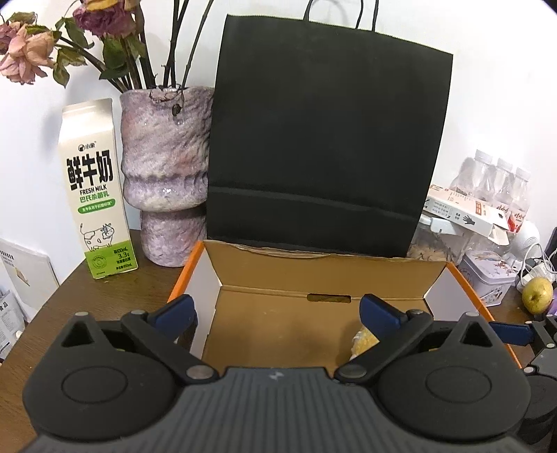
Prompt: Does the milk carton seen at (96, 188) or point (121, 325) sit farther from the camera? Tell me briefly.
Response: Looks like the milk carton seen at (96, 188).

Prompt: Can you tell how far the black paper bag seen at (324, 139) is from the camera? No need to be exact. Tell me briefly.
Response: 25 cm from the camera.

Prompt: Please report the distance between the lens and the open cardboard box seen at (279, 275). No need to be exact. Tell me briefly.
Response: Maybe 31 cm.

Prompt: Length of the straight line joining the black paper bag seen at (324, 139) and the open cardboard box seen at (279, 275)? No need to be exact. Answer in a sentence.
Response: It comes to 16 cm.

